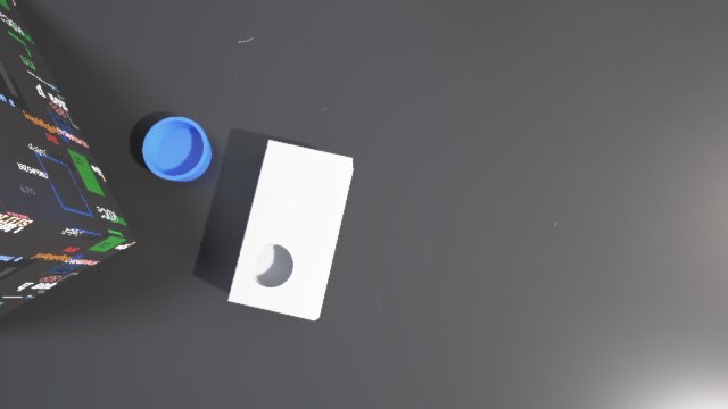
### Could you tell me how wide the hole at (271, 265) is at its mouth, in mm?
20

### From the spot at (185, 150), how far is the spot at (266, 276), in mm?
77

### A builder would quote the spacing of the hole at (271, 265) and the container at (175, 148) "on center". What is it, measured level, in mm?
75

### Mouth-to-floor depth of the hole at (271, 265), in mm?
12

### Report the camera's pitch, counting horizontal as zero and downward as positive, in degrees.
82

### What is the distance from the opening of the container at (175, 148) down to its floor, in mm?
10

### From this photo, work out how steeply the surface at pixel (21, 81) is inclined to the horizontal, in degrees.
90

